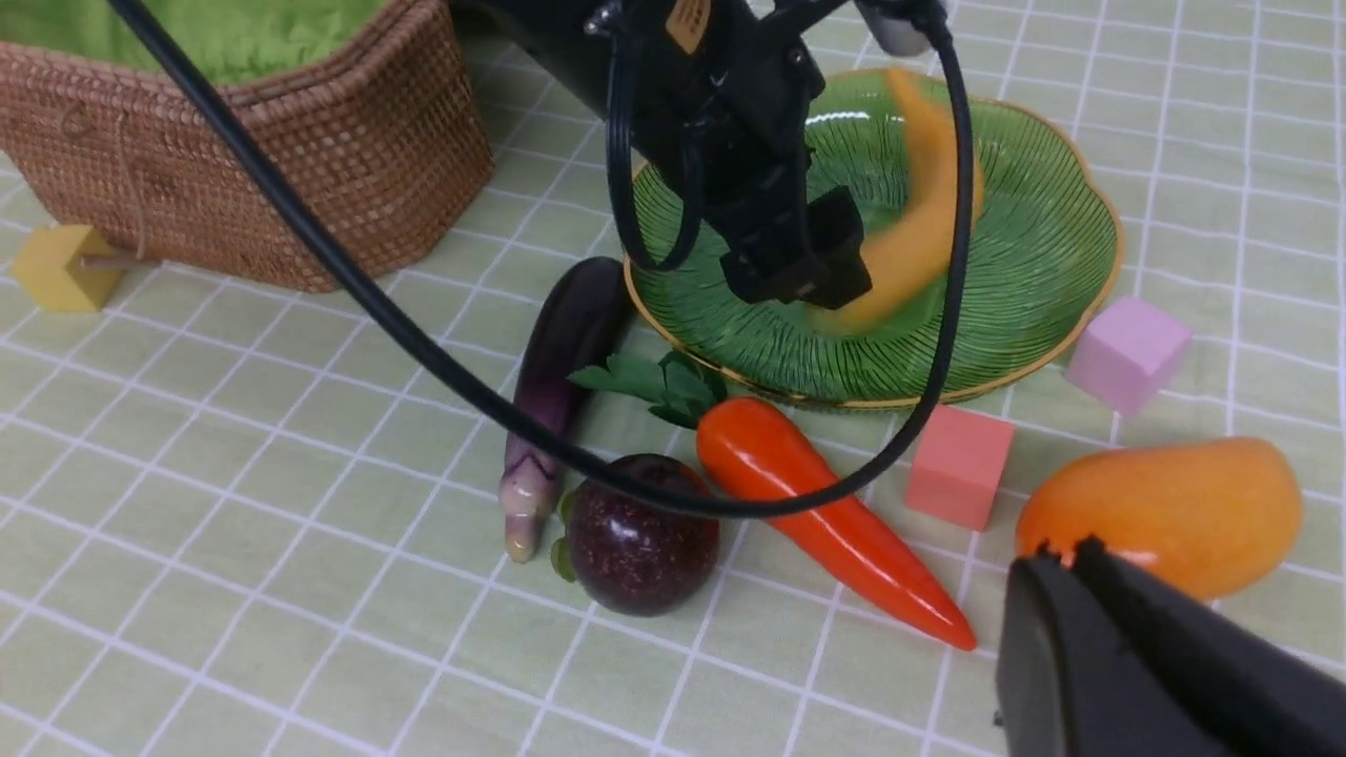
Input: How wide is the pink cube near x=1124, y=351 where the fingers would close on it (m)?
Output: It's about 0.045 m across.
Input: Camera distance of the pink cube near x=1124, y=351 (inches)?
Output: About 16.7 in from the camera.
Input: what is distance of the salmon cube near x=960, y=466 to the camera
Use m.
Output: Somewhere near 0.393 m.
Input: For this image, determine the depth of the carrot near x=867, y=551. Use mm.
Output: Maybe 383 mm.
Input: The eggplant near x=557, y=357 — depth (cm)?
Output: About 44.2 cm.
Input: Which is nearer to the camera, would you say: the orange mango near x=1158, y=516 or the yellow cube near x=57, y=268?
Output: The orange mango is in front.
